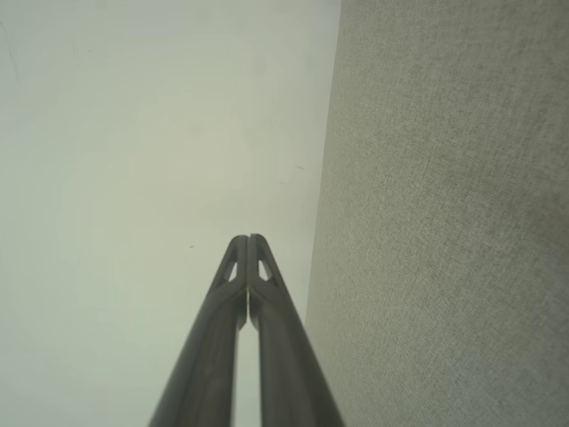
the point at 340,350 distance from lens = 34.5 centimetres
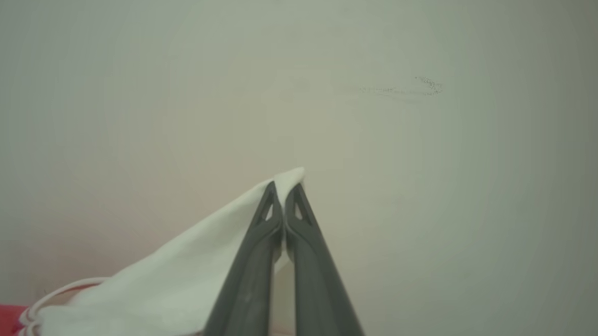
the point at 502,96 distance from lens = 27.5 centimetres
